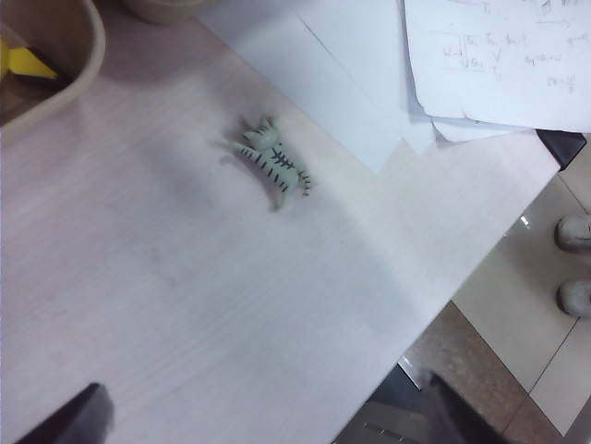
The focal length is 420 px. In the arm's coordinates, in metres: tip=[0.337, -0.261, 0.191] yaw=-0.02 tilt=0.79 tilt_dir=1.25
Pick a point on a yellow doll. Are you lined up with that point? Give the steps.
Yellow doll: pixel (23, 63)
Spot straight below the gripper: (205, 349)
Error right in the picture ≈ -0.108 m
Error up in the picture ≈ 0.144 m
Picture right, in the arm's axes = (cos(yaw), sin(yaw)) = (cos(-0.02), sin(-0.02)) = (1.000, -0.020)
Picture up, in the arm's axes = (-sin(yaw), cos(yaw)) = (0.020, 1.000)
Move = error right × picture right + error up × picture up = -0.108 × (1.000, -0.020) + 0.144 × (0.020, 1.000) = (-0.105, 0.146) m
Goal = tip + move = (0.337, -0.261) + (-0.105, 0.146) = (0.232, -0.115) m
Length of the move = √((-0.105)² + 0.146²) = 0.180 m
Lined up (within 0.02 m)? 0.180 ≥ 0.02, so no
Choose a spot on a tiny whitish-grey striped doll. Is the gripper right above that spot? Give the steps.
Tiny whitish-grey striped doll: pixel (272, 162)
Spot straight below the gripper: (205, 349)
Error right in the picture ≈ 0.031 m
Error up in the picture ≈ 0.114 m
Picture right, in the arm's axes = (cos(yaw), sin(yaw)) = (cos(-0.02), sin(-0.02)) = (1.000, -0.020)
Picture up, in the arm's axes = (-sin(yaw), cos(yaw)) = (0.020, 1.000)
Move = error right × picture right + error up × picture up = 0.031 × (1.000, -0.020) + 0.114 × (0.020, 1.000) = (0.033, 0.113) m
Goal = tip + move = (0.337, -0.261) + (0.033, 0.113) = (0.370, -0.148) m
Length of the move = √(0.033² + 0.113²) = 0.118 m
Lined up (within 0.02 m)? 0.118 ≥ 0.02, so no
